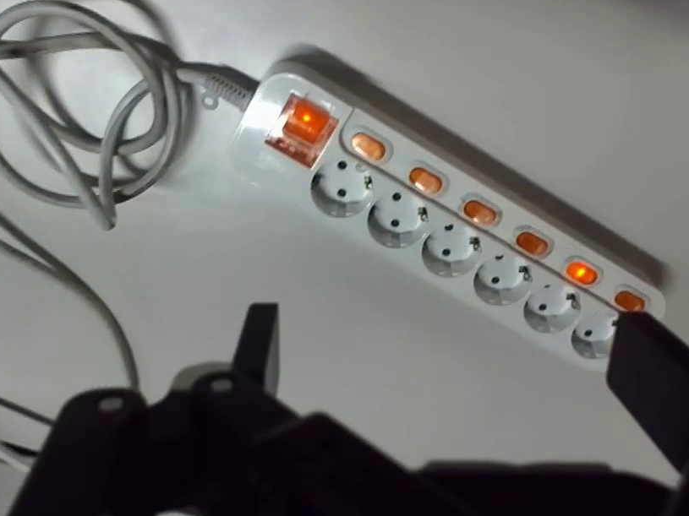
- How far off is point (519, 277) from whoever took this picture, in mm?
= 436
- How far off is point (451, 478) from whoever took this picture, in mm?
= 97
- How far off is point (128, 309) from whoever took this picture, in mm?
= 482
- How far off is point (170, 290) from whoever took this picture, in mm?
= 473
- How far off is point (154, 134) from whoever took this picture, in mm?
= 404
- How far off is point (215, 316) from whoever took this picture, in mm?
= 483
